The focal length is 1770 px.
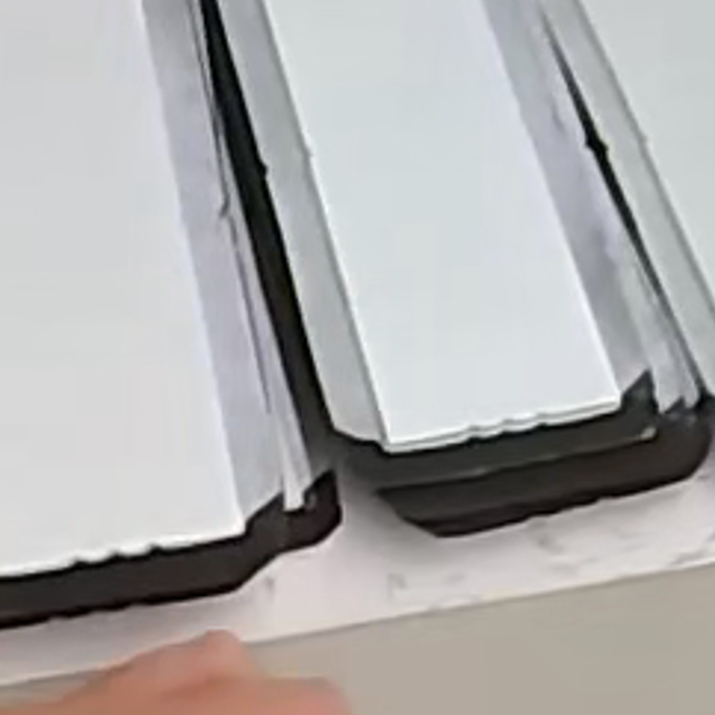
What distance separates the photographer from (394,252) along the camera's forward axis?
0.39m

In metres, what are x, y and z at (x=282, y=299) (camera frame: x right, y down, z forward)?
(-0.017, -0.013, 0.392)

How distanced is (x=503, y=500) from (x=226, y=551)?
0.193 feet

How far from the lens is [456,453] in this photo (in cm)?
37.1

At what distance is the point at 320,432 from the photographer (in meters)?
0.38

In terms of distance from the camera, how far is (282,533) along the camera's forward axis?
1.215 ft

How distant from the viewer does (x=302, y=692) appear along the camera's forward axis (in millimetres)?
329

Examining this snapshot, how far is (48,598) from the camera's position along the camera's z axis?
35.3 cm

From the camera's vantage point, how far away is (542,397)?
0.38 metres

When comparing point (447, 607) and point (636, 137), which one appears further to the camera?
point (636, 137)

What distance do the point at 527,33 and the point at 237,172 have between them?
0.08 metres

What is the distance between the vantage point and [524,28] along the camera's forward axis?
418 mm

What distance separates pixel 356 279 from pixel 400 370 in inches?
0.95

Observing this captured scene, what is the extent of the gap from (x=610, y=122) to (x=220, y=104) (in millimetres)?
91

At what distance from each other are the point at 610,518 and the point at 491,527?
0.03 m

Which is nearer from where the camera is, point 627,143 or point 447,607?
point 447,607

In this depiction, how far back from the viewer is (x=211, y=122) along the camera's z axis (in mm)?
406

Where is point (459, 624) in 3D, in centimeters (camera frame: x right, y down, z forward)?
(2.1, 5.5, 36.9)

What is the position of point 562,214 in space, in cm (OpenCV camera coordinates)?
(4.5, -3.2, 39.1)

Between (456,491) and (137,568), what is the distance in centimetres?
6.7
